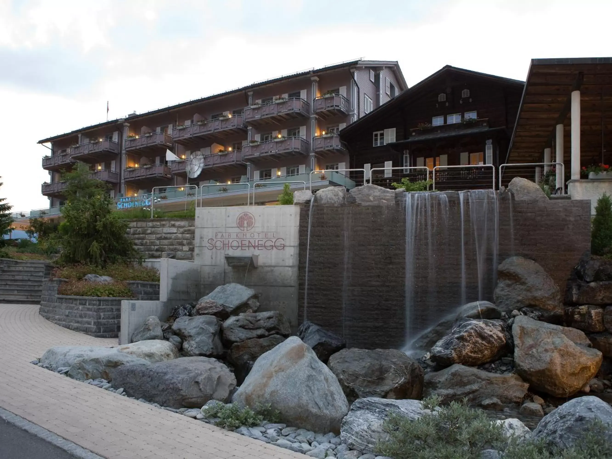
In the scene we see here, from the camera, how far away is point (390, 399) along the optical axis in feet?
26.7

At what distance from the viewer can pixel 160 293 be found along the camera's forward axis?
52.2 feet

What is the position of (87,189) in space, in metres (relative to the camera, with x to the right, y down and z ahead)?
(-14.80, -2.72, 37.64)

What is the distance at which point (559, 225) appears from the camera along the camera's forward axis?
14956 mm

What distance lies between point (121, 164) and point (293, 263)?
39143mm

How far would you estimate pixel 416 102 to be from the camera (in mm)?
34354

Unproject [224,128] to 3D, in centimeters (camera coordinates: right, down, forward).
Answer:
(-648, -803, 4396)

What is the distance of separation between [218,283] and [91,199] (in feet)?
19.1

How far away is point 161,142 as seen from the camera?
157 feet

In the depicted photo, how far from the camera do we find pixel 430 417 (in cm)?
667

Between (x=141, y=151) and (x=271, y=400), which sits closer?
(x=271, y=400)

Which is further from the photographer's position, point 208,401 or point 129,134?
point 129,134

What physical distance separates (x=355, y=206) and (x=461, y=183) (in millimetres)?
7090

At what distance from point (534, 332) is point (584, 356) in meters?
1.01

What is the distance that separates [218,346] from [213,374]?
4444 mm

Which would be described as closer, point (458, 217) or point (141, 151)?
point (458, 217)

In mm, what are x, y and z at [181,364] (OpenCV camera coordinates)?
(-2171, 2340, 9647)

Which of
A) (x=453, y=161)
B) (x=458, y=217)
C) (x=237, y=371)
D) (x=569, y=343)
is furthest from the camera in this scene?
(x=453, y=161)

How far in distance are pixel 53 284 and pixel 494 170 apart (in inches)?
545

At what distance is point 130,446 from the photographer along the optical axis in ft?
21.5

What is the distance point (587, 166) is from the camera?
72.5ft

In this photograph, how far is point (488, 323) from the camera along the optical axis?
40.5 ft

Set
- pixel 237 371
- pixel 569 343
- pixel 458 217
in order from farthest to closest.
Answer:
pixel 458 217
pixel 237 371
pixel 569 343
